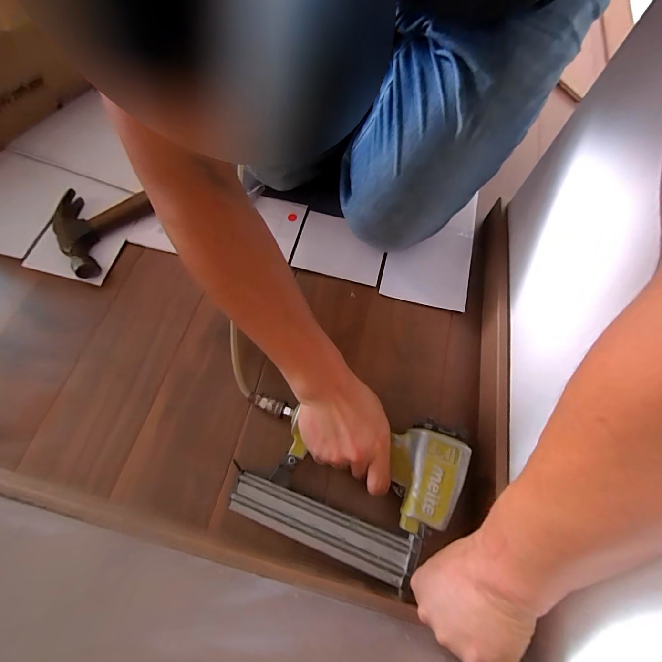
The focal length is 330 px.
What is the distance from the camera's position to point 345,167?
1.625 ft

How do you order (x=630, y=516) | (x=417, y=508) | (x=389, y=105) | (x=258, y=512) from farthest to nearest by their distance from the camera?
(x=389, y=105), (x=258, y=512), (x=417, y=508), (x=630, y=516)

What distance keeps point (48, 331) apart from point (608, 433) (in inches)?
23.26

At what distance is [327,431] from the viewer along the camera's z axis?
344 mm

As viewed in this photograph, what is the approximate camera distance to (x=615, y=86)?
324mm

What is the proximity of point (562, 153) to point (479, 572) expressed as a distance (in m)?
0.45

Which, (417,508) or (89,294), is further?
(89,294)

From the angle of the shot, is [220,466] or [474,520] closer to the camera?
[474,520]

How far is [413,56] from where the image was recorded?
38.6 centimetres

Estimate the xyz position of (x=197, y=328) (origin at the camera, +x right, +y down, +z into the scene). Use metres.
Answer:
(-0.191, -0.004, 0.477)

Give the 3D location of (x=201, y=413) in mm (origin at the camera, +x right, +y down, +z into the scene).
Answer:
(-168, 107, 434)

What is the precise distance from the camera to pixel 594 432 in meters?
0.15

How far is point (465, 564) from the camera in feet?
0.89

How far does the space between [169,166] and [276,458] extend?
33.6cm

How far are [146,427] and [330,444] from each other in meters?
0.25

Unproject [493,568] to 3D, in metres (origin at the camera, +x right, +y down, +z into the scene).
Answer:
(0.122, 0.178, 0.250)

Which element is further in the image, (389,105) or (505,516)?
(389,105)

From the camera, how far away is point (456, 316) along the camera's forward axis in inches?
19.58

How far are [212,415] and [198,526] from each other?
127 millimetres

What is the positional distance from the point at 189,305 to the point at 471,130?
43.0 centimetres

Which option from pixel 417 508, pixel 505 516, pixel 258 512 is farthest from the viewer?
pixel 258 512

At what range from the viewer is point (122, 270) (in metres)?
0.51

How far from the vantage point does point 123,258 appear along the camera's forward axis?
515 millimetres
